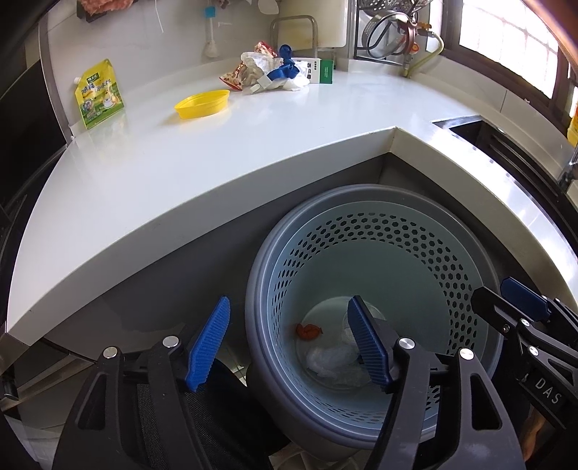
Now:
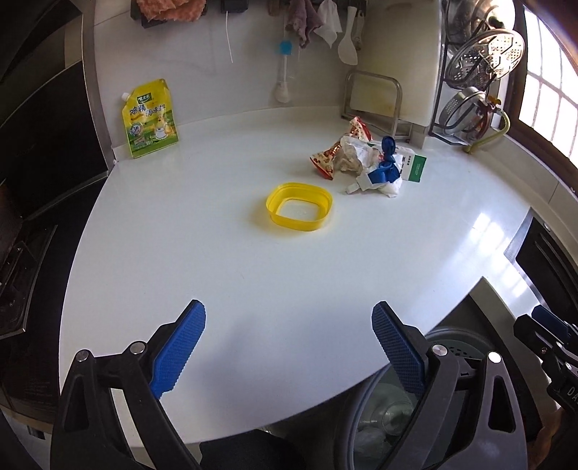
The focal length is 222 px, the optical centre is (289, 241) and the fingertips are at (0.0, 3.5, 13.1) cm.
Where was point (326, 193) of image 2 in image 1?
[224, 91]
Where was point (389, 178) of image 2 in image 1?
[289, 75]
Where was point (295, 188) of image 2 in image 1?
[201, 95]
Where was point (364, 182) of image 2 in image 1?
[264, 81]
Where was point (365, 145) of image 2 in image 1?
[265, 57]
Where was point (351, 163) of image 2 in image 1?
[256, 74]
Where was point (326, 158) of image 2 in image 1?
[233, 74]
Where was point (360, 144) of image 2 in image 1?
[259, 56]
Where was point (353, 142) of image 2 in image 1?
[251, 55]
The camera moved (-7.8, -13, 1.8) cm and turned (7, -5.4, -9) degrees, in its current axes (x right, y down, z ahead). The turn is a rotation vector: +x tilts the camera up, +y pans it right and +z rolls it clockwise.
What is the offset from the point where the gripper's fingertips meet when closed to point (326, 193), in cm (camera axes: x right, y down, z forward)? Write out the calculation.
In image 1: (224, 91)
Lens distortion: too large to triangulate
Depth by eye ≈ 26.4 cm
Right of the camera ≈ 4.6 cm
Down from the camera ≈ -5.9 cm
Offset = (right, down, depth) - fingertips = (4.6, -5.9, 26.4) - (0.0, 3.5, 13.1) = (4.6, -9.4, 13.3) cm
Would closing now pinch that exact spot? no
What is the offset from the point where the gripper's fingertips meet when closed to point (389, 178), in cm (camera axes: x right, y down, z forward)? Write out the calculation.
In image 1: (289, 75)
Lens distortion: too large to triangulate
Depth by eye ≈ 28.4 cm
Right of the camera ≈ 14.4 cm
Down from the camera ≈ -9.0 cm
Offset = (right, down, depth) - fingertips = (14.4, -9.0, 28.4) - (0.0, 3.5, 13.1) = (14.4, -12.5, 15.3) cm
Would closing now pinch that exact spot? no
